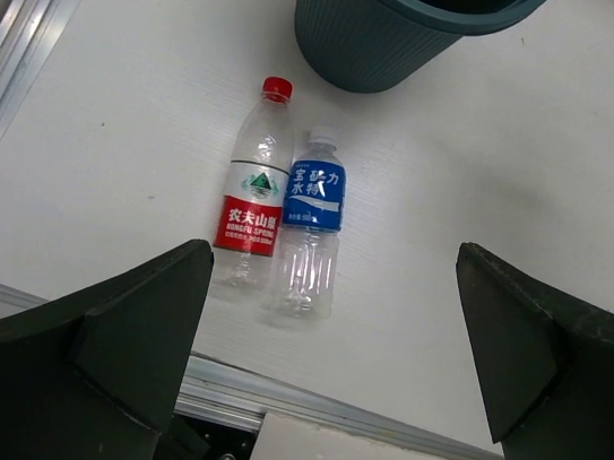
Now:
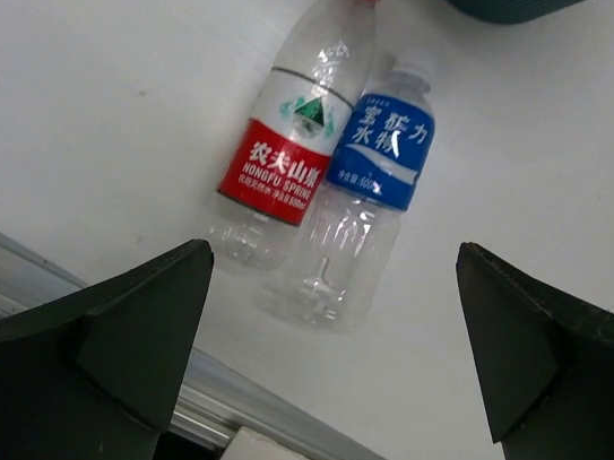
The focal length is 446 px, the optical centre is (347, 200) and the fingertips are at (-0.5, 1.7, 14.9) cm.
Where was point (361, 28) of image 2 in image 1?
[282, 121]
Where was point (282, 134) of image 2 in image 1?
[246, 200]
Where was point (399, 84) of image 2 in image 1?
[316, 150]
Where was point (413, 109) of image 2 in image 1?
[326, 164]
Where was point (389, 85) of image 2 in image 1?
[310, 152]
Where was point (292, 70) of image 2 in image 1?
[243, 160]
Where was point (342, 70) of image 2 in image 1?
[274, 152]
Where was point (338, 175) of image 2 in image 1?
[288, 217]
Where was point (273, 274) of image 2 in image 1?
[262, 296]
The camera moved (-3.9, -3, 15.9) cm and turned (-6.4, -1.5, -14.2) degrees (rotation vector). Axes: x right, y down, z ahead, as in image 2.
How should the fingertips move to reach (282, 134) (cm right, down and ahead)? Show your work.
Same point in image 1: (246, 200)
Lens distortion: small
With the camera's turn undone = (246, 200) rotated by (6.4, 1.5, 14.2) degrees = (266, 127)
Disparity in x = 266 - 282 = -16 px
Pixels from centre = 266 - 347 = -81 px
Depth = (focal length * move right - pixels from centre * move ahead) / disparity = (446 * (-3.9) - (-81) * 15.9) / (-16) = (-1739.4 - (-1287.9)) / (-16) = -451.5 / (-16) = 28.2 cm
Right of the camera = (x - centre x) * depth / focal length = (282 - 347) * 28.2 / 446 = -4.1 cm
Down from the camera = (y - centre y) * depth / focal length = (134 - 200) * 28.2 / 446 = -4.2 cm
Offset = (right, down, depth) - fingertips = (-4.1, -4.2, 28.2) - (-0.5, 1.7, 14.9) = (-3.6, -5.9, 13.3) cm
Would the fingertips close on that exact spot? no
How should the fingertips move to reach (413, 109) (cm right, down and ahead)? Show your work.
Same point in image 1: (326, 164)
Lens distortion: small
With the camera's turn undone = (326, 164) rotated by (6.4, 1.5, 14.2) degrees = (353, 111)
Disparity in x = 353 - 413 = -60 px
Pixels from centre = 353 - 347 = 6 px
Depth = (focal length * move right - pixels from centre * move ahead) / disparity = (446 * (-3.9) - 6 * 15.9) / (-60) = (-1739.4 - 95.4) / (-60) = -1834.8 / (-60) = 30.6 cm
Right of the camera = (x - centre x) * depth / focal length = (413 - 347) * 30.6 / 446 = 4.5 cm
Down from the camera = (y - centre y) * depth / focal length = (109 - 200) * 30.6 / 446 = -6.2 cm
Offset = (right, down, depth) - fingertips = (4.5, -6.2, 30.6) - (-0.5, 1.7, 14.9) = (5.0, -7.9, 15.7) cm
Would the fingertips close on that exact spot? no
